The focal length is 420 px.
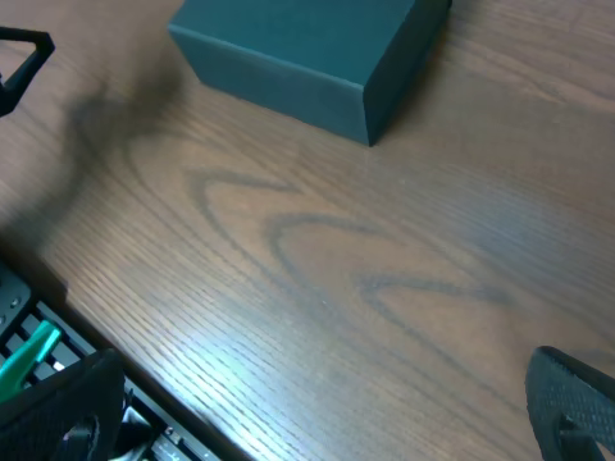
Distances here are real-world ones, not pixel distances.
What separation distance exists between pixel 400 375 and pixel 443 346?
3.9cm

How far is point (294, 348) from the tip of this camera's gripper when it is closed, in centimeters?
24.3

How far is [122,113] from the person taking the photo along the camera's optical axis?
463 millimetres

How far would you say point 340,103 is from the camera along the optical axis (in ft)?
1.102

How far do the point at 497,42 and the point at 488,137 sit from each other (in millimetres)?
105

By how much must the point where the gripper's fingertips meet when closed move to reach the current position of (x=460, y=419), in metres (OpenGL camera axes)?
(0.105, -0.098, -0.192)

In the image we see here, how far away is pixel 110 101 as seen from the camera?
0.472 m

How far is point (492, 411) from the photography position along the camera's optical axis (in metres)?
0.284

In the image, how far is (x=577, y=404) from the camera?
73 mm

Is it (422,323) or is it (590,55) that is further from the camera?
(590,55)

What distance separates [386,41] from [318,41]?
5.4cm

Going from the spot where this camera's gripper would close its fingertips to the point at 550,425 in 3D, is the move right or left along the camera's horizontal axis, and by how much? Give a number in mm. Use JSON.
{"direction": "right", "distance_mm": 46}

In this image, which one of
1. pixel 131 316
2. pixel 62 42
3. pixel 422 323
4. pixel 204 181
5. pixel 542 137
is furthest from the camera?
pixel 62 42

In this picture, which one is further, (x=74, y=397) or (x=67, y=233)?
(x=67, y=233)

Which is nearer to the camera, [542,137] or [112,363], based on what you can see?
[112,363]

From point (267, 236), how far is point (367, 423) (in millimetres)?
171

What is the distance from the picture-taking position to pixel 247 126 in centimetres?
41.7

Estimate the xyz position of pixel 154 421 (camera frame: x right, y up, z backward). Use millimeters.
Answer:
(-116, -146, -319)

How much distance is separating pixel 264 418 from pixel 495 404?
0.168 metres

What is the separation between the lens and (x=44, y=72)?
1.697 ft

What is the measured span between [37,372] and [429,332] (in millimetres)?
325

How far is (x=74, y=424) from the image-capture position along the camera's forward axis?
0.081 meters

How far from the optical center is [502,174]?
0.341m

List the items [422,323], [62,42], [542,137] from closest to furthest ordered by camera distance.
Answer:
[422,323] → [542,137] → [62,42]

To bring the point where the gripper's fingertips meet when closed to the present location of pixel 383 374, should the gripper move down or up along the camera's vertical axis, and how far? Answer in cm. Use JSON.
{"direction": "down", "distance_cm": 7.3}

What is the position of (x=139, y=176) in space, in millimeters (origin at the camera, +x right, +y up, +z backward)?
(-171, 55, -426)

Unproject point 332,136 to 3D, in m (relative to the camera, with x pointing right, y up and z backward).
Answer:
(0.024, 0.089, -0.391)
